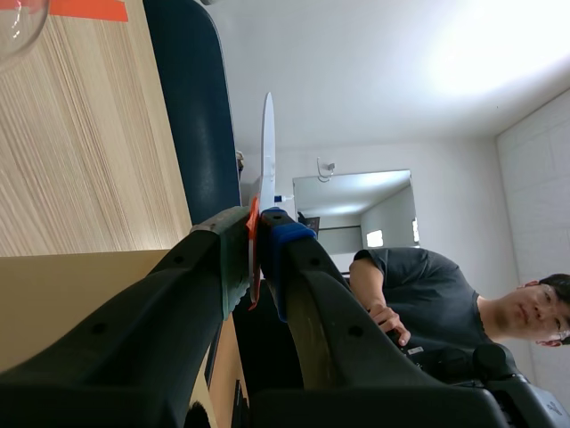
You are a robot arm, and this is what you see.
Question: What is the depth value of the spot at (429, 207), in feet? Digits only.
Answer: 9

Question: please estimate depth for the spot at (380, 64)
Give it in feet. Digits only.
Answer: 6

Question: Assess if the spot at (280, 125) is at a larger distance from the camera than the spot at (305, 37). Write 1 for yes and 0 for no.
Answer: 1

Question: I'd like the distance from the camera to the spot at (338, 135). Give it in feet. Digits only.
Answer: 9

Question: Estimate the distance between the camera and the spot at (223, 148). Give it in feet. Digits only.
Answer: 2

